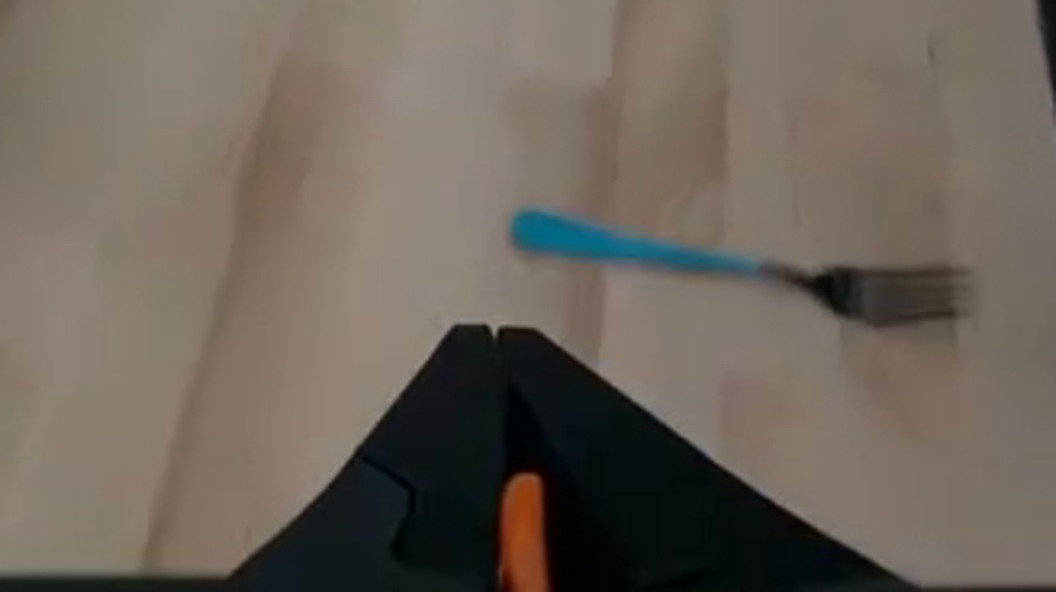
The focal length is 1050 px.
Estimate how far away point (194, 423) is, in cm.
34.8
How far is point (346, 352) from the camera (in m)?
0.367
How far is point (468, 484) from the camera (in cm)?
7.0
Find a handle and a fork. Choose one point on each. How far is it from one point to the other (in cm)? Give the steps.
Handle: at (558, 236), depth: about 39.8 cm
Fork: at (890, 294), depth: about 40.2 cm
Offset in the image plane: about 13.1 cm
Depth offset = 40.2 - 39.8 = 0.4 cm
Straight-line distance = sqrt(offset in the image plane^2 + depth offset^2) = sqrt(13.1^2 + 0.4^2) = 13.1 cm
